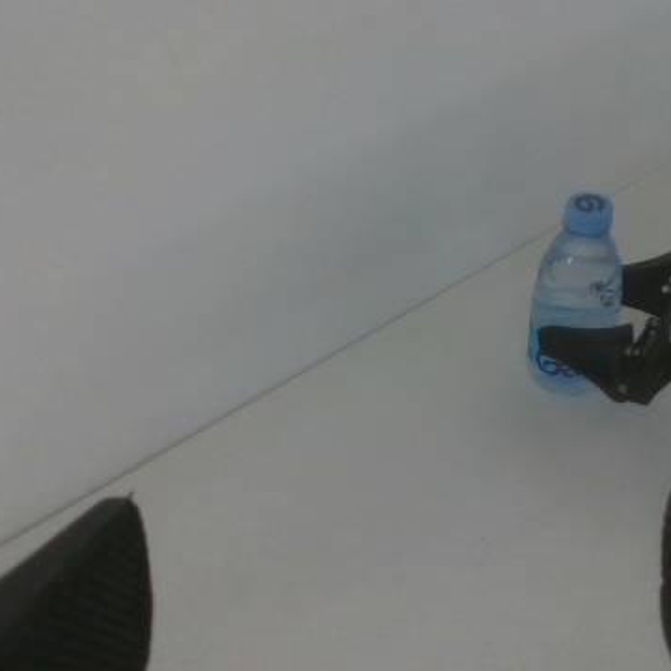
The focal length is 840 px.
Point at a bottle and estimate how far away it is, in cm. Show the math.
Location: (576, 286)
Endpoints: (568, 394), (586, 192)
Span in pixels = √((586 - 568)² + (394 - 192)²) = 203 px
Physical span ≈ 14.9 cm
Distance = focal length × physical span / span in pixels = 840 × 14.9 / 203 = 61.7 cm
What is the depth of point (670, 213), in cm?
85.1
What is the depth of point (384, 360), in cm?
74.7
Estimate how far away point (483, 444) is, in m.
0.670
